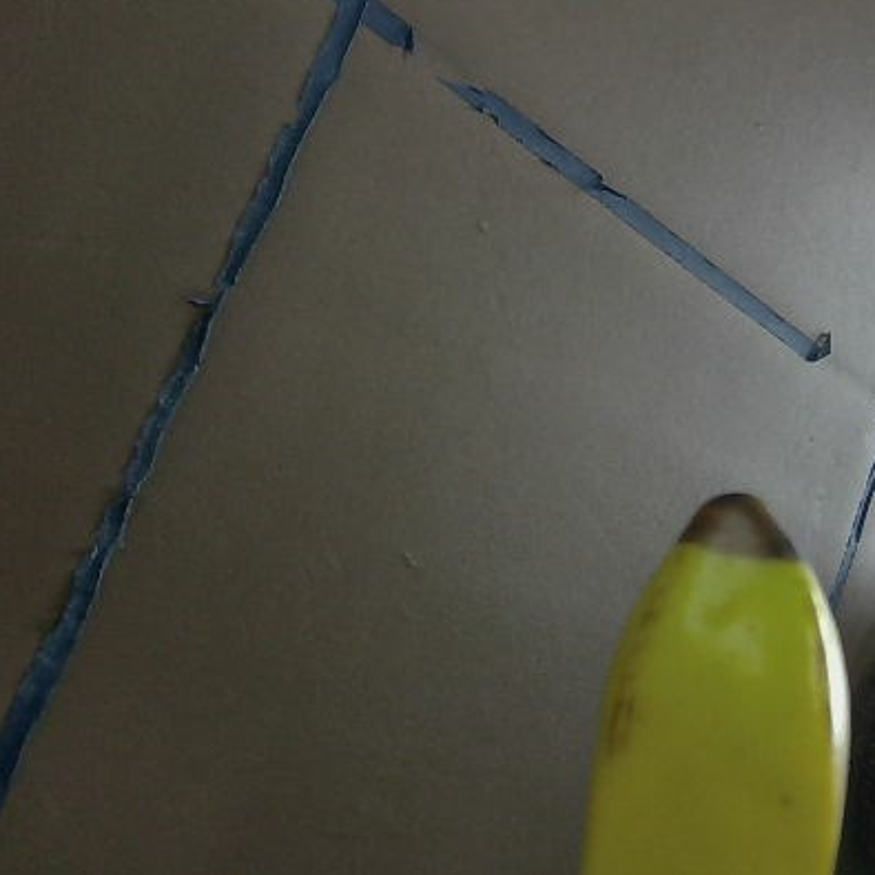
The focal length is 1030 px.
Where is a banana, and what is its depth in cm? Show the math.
Position in the image: (725, 732)
Edge pixels: (609, 685), (847, 709)
Size in the image = √((847 - 609)² + (709 - 685)²) = 239 px
Real size ≈ 3.0 cm
Distance = focal length × real size / size in the image = 1030 × 3.0 / 239 = 12.9 cm
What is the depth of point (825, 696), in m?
0.126
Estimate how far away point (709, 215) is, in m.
0.465
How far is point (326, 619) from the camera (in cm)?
35.6
